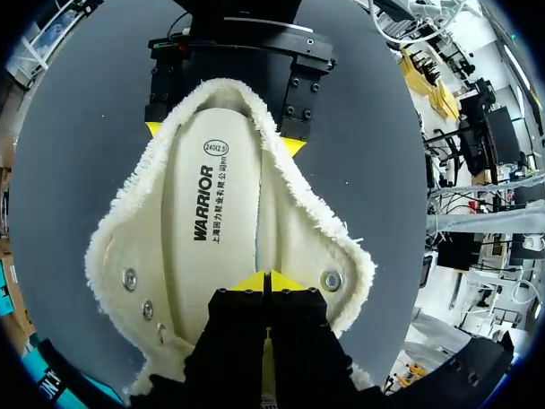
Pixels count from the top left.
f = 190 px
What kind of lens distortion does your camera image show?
Wide-angle fisheye distortion
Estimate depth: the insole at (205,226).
about 11.4 centimetres
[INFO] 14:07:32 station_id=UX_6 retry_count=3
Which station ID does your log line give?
UX_6
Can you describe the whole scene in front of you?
A pale piece of footwear with frayed, fuzzy edges and metal eyelets lies opened out on a dark grey round surface, with printed lettering visible inside it. Black grippers with yellow tips are at its top and bottom edges. Around the surface is a cluttered room with cables, equipment and boxes.
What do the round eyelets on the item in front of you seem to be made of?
Shiny metal
